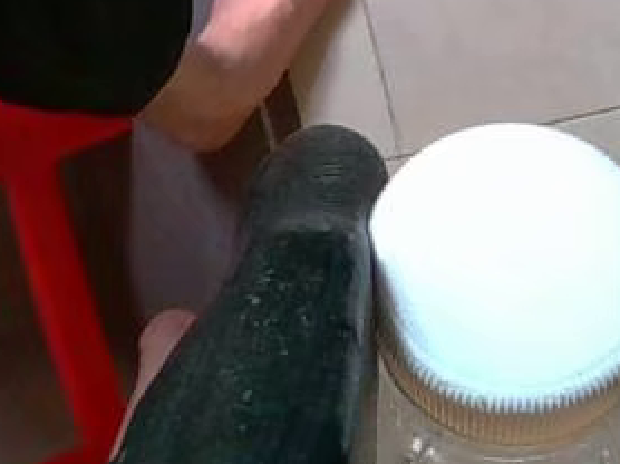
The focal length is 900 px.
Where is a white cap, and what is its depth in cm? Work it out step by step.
Pixel: (522, 250)
Edge pixels: (519, 126), (519, 442)
Apparent size = 442 − 126 = 316 px
True size ≈ 3.0 cm
Depth = focal length × true size / apparent size = 900 × 3.0 / 316 = 8.5 cm
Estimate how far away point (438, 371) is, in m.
0.074
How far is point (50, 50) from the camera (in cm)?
44.1
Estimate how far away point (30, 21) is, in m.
0.421
